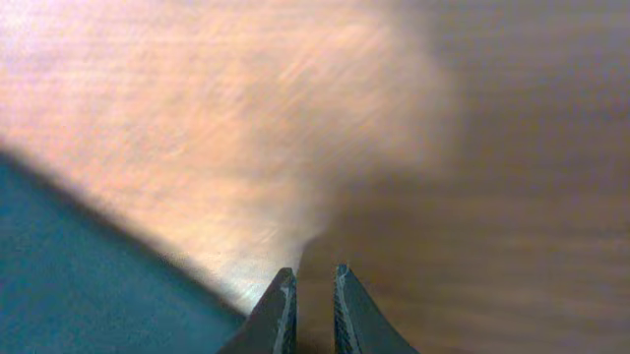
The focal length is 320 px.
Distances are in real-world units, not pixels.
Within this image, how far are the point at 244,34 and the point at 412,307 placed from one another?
0.381ft

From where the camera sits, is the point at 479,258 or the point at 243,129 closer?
the point at 479,258

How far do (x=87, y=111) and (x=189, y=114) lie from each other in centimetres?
4.8

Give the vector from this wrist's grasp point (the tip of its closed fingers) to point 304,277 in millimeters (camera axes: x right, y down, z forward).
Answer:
(-2, -1, 11)

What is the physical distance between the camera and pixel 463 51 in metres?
0.110

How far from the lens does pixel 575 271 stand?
0.092 metres

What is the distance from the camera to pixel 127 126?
12.8 centimetres

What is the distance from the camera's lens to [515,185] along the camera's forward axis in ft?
0.326

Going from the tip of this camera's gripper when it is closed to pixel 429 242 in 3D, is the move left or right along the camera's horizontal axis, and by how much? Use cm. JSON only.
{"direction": "right", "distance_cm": 3.7}

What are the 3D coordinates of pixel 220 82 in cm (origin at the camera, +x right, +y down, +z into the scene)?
(-3.6, -3.7, 12.4)

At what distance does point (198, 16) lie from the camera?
5.20 inches

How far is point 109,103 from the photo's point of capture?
0.132m

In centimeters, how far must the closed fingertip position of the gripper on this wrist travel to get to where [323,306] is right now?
1.1

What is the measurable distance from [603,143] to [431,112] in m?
0.052

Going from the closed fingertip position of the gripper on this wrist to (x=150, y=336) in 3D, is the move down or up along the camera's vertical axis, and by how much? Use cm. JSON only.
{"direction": "down", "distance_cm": 2.1}

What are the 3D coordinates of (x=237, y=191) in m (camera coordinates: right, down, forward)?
(-0.027, 0.006, 0.115)

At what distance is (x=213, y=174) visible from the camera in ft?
0.387

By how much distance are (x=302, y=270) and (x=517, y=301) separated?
65mm

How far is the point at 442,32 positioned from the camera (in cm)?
11.2

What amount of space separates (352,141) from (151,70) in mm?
89

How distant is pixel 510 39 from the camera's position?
0.108 meters

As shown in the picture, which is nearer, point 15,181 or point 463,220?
point 463,220

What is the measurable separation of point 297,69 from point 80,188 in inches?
3.89

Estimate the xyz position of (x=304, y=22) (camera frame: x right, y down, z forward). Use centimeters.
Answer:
(-0.3, -5.9, 12.3)
